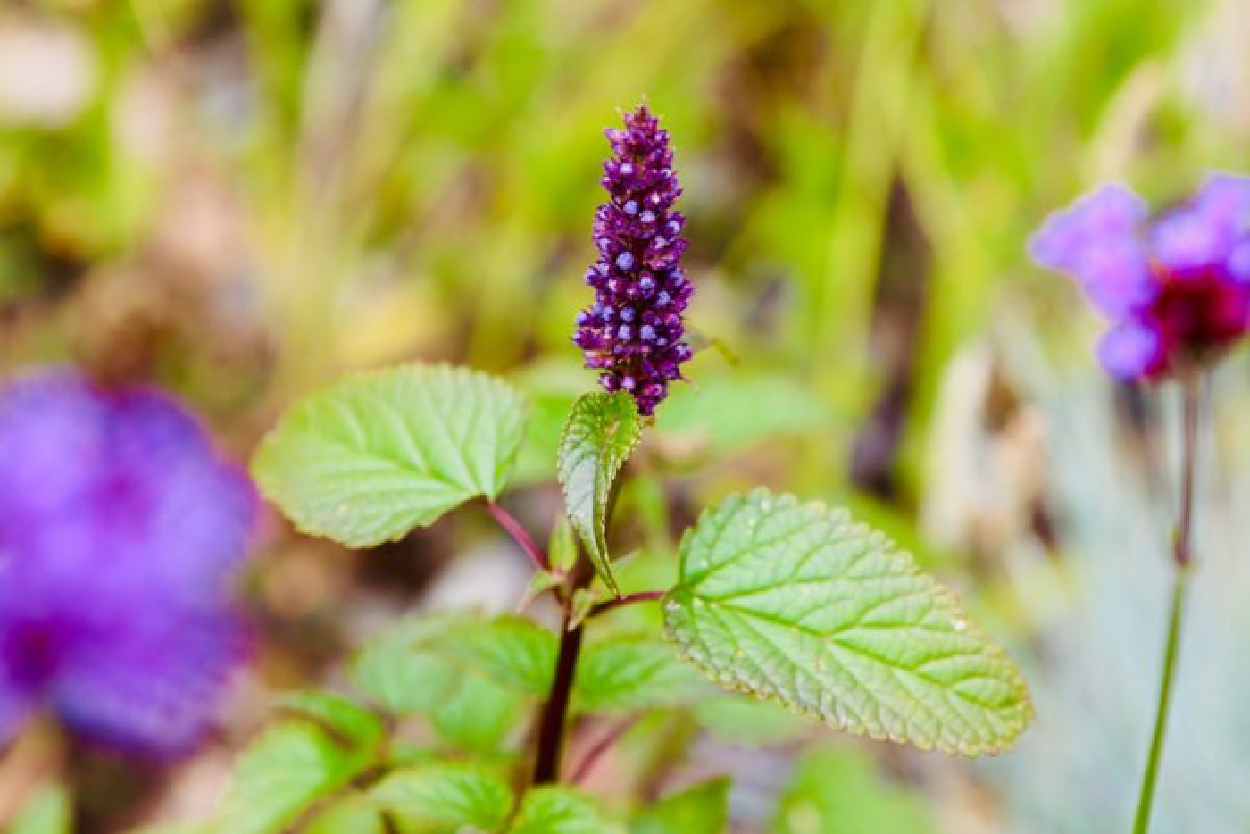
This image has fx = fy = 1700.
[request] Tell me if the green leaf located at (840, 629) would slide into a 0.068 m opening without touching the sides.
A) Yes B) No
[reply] A
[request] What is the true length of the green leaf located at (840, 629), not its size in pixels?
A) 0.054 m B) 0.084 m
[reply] A
